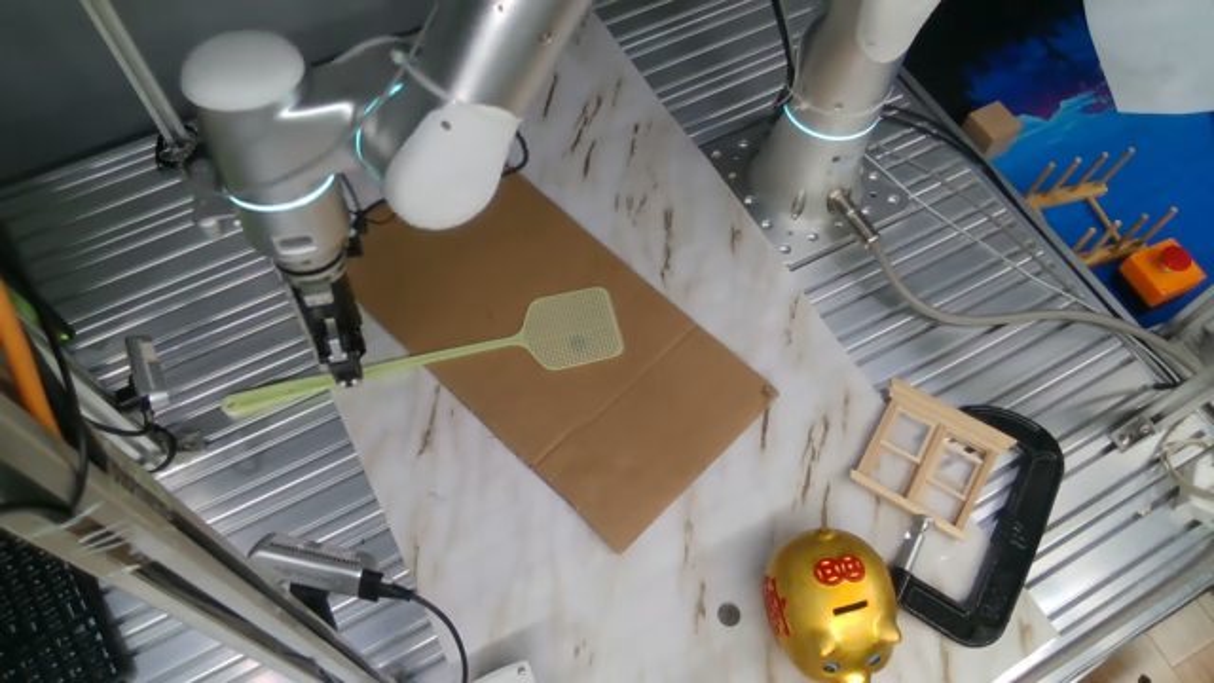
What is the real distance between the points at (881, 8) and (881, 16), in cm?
1.1
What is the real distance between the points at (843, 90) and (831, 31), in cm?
7.4
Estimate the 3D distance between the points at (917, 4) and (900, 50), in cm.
7.1
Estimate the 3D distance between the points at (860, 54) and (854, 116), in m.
0.10
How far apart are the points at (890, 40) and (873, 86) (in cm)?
7.1
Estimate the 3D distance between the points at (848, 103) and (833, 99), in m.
0.02
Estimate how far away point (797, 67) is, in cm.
103.6
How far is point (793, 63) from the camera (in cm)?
104.7
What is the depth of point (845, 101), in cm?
102.1
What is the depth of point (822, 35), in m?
0.97
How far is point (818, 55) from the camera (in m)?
0.99
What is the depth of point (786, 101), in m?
1.09
